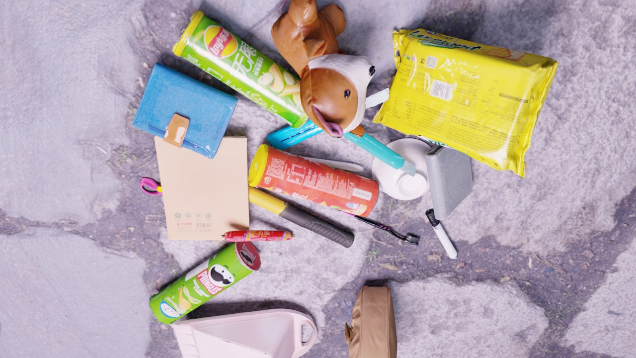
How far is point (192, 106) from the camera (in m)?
0.674
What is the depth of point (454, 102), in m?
0.612
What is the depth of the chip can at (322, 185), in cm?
77.0
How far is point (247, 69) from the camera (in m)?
0.645
